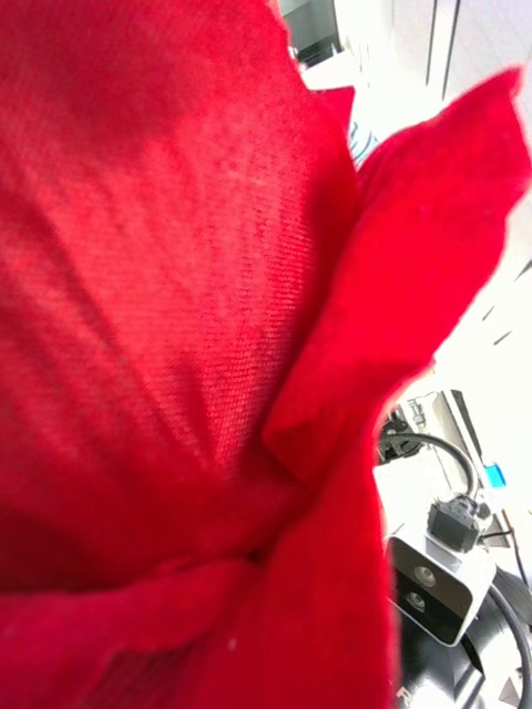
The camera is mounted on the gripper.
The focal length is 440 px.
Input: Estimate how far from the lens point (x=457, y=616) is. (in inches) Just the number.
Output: 6.8
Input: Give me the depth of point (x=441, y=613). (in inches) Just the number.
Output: 7.0
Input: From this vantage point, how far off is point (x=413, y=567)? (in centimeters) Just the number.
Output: 18.0
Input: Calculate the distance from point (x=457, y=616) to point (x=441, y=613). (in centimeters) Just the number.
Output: 0.7
